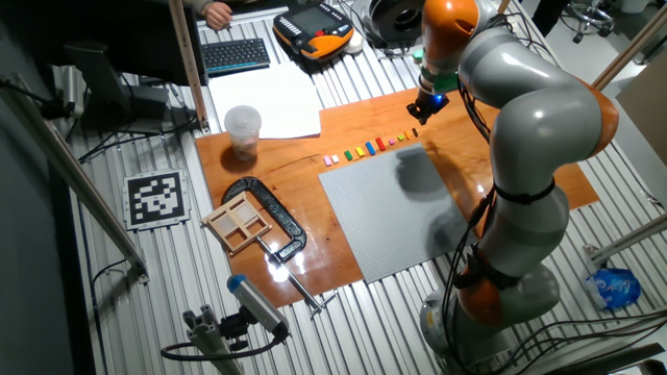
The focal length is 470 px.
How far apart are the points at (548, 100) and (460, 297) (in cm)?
43.5
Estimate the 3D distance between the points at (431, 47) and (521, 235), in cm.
48.5
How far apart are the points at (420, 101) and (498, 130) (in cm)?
52.2
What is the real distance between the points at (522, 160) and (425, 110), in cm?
57.8
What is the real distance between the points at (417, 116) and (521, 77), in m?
0.483
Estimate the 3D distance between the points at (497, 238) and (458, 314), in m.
0.195
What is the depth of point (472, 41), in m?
0.944
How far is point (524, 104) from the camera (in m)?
0.780
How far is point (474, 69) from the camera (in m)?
0.917
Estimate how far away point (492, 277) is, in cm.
92.8
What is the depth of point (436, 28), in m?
1.040
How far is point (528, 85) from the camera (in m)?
0.869
